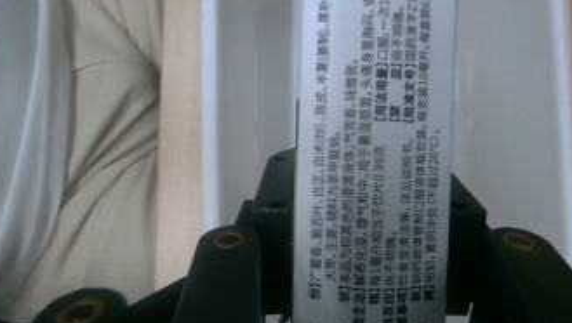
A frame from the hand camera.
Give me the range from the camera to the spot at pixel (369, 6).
6.8 cm
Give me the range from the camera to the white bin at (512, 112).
30.8 cm
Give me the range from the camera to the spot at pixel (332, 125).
6.9 cm
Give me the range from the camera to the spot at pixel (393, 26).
6.8 cm
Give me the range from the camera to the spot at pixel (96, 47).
34.3 cm
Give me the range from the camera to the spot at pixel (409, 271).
6.9 cm
